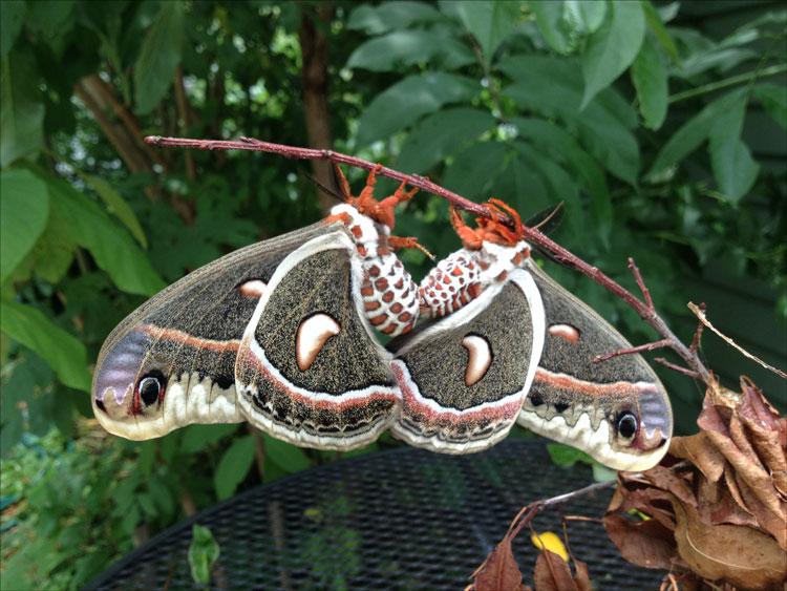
Give me the longest visible dimension of the mating moth pair.
14 cm
What depth would a depth sensor at the camera report for the small twig branch @ column 481, row 211?
25 cm
Need the small twig branch @ column 481, row 211's length.
14 cm
Let me know the depth of the green leaf @ column 409, row 50.
48 cm
If you stretched a string from the mating moth pair @ column 365, row 388 straight to the small twig branch @ column 481, row 211, how long would it be?
6 cm
